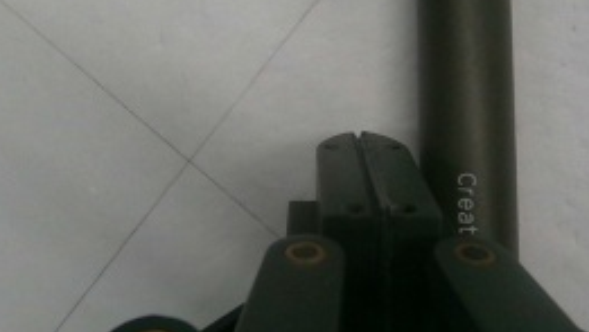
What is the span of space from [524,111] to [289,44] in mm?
55

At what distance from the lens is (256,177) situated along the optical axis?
0.382 feet

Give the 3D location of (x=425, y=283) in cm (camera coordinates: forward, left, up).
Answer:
(7.4, -2.0, -1.8)

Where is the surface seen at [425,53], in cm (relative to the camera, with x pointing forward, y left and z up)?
(10.0, -2.7, 2.3)

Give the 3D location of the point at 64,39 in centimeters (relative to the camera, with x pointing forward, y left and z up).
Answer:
(12.4, 5.8, 3.2)

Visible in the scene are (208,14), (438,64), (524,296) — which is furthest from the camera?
(208,14)

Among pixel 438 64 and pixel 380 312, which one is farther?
pixel 438 64

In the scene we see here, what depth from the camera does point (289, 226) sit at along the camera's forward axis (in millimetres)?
88

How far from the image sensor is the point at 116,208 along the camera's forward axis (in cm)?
12.2

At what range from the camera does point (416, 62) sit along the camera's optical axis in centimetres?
11.0

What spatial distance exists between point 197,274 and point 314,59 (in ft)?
0.19

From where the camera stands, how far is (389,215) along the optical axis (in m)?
0.07

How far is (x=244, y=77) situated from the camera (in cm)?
11.7

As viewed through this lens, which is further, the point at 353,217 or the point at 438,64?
the point at 438,64

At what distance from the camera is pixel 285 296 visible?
6.2 cm

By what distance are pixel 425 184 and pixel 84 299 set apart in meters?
0.09

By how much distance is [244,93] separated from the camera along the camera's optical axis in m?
0.12

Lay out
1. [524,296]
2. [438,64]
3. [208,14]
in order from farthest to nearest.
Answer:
[208,14]
[438,64]
[524,296]

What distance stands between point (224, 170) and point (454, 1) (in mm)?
63

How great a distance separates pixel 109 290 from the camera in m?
0.12

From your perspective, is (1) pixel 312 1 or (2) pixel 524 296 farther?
(1) pixel 312 1

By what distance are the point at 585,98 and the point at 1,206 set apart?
0.467 ft
